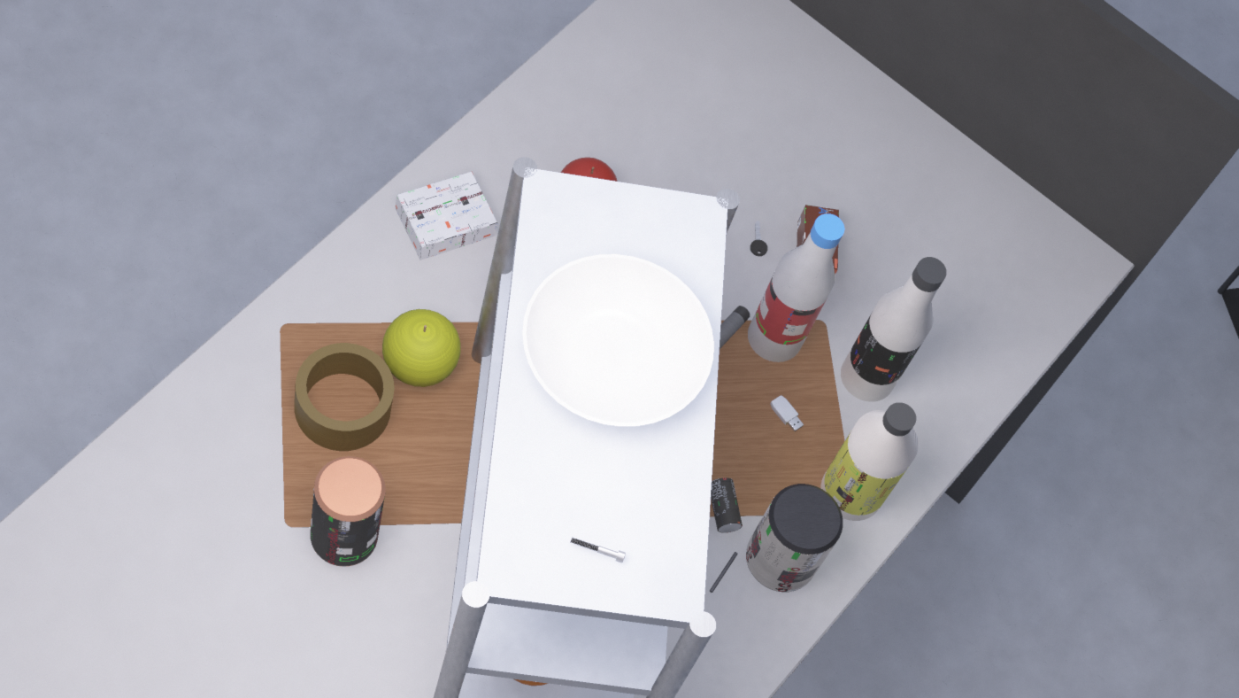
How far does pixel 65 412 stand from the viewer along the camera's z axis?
2754 mm

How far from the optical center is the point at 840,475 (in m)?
2.070

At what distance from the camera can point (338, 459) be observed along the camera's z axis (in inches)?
75.90

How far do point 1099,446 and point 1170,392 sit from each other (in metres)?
0.156

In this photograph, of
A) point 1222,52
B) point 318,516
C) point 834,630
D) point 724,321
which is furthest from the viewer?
point 1222,52

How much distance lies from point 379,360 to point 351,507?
0.682ft

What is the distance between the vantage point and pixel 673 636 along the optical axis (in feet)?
6.664

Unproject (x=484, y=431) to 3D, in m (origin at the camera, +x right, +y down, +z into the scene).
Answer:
(-0.124, 0.076, 1.890)

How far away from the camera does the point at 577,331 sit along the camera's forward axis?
5.743 ft

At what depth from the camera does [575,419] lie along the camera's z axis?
171.7cm

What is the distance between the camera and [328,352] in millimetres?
2058

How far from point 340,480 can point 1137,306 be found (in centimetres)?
160.3

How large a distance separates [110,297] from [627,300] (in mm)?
1289

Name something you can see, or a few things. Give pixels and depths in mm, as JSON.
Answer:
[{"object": "bottle", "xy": [796, 293], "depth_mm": 2070}, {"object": "can", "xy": [347, 510], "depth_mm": 1904}]

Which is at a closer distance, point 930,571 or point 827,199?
point 827,199

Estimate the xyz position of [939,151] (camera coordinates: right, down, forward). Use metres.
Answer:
(0.366, -0.225, 2.357)

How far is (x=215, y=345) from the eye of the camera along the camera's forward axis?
2.095 meters

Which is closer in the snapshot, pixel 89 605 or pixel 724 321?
pixel 89 605
